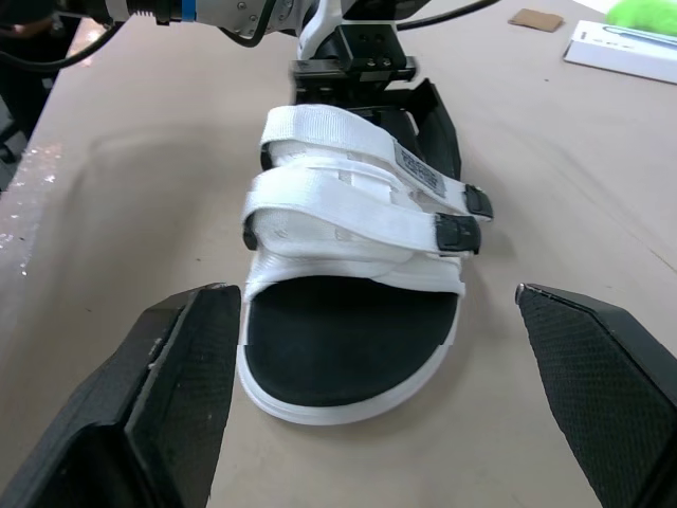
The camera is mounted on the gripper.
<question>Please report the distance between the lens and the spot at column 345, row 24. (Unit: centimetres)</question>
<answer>Looks like 22.0 centimetres.</answer>
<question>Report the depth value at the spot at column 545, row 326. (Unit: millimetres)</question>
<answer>91 millimetres, roughly.</answer>
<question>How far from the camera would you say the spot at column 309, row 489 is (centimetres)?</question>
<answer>15.0 centimetres or so.</answer>
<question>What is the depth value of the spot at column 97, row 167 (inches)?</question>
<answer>11.4 inches from the camera.</answer>
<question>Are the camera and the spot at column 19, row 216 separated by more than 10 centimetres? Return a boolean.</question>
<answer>True</answer>
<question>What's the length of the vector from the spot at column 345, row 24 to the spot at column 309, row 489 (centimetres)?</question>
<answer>Around 22.4 centimetres.</answer>
